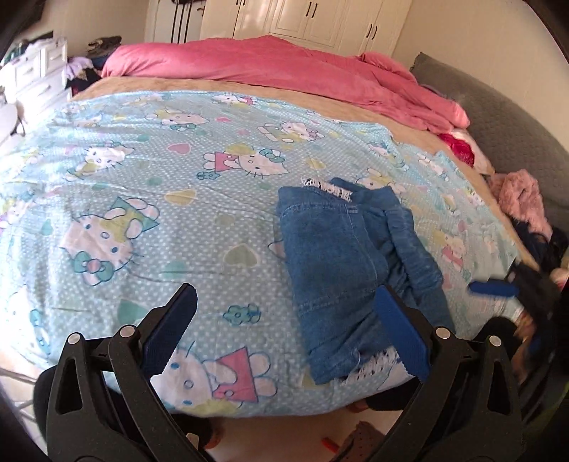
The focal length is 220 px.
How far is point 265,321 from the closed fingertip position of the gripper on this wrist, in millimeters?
59

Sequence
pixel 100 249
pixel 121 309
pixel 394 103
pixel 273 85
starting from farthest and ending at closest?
1. pixel 394 103
2. pixel 273 85
3. pixel 100 249
4. pixel 121 309

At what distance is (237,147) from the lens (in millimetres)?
327

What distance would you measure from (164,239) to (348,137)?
1.410ft

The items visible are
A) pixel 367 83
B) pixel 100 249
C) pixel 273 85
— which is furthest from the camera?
pixel 367 83

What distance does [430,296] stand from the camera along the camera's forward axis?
0.204 meters

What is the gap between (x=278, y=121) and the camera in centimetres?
42.9

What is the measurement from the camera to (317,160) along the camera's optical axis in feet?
1.174

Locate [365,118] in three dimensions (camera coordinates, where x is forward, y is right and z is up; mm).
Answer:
(642, 277, 368)

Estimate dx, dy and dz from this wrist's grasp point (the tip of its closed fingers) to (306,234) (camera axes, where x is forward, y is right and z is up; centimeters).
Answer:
(6.4, 2.0, 2.8)

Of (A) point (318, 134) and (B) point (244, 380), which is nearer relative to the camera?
(B) point (244, 380)

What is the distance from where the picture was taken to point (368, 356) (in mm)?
130

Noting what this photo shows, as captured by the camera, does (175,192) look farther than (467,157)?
No

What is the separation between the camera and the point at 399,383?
0.169 metres

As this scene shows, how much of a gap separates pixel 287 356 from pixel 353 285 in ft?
0.255

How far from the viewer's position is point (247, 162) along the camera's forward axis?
30.7 centimetres

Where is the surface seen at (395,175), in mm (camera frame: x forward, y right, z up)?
(411, 236, 110)

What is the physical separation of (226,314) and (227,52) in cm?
79.9

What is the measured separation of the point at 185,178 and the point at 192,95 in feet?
1.094

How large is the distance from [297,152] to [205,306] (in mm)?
285

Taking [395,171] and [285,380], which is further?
[395,171]

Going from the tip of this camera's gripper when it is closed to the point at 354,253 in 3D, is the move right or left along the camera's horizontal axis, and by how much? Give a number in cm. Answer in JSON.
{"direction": "right", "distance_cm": 6.0}

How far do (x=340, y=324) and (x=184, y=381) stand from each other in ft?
0.421

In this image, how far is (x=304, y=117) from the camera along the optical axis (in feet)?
1.532

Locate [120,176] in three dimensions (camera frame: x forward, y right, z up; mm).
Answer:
(227, -218, 67)

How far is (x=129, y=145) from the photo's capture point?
0.880ft

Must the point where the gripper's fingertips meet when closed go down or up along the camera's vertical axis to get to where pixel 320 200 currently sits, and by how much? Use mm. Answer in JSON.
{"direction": "up", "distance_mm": 61}
